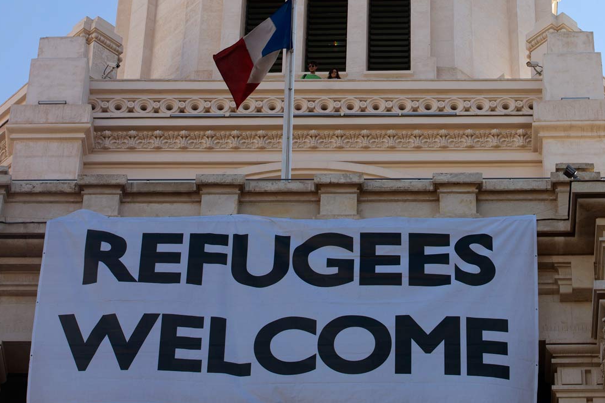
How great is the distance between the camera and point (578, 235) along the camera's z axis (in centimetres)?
2807

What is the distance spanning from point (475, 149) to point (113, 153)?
708 centimetres

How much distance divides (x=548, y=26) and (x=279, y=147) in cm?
629

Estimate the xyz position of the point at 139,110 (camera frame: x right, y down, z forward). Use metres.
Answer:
(-3.24, -1.82, 39.55)

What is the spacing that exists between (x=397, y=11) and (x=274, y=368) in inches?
716

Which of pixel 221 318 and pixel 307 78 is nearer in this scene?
pixel 221 318

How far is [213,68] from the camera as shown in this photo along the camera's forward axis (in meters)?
42.6

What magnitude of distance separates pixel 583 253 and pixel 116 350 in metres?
6.73

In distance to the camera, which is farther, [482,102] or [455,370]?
[482,102]

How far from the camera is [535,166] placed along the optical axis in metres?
38.3

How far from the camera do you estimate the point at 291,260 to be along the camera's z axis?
28392 millimetres

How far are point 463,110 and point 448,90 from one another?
541mm

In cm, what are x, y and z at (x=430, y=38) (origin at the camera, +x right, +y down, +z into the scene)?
(277, -353, 4312)

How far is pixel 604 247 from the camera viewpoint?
2752 centimetres

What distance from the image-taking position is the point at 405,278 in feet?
92.4

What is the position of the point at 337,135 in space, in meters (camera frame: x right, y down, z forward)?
(0.68, -1.28, 38.90)

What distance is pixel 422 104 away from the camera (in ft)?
128

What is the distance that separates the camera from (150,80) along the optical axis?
131 ft

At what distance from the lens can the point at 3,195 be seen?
2934cm

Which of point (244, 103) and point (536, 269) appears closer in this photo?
point (536, 269)

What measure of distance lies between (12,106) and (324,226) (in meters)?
12.3
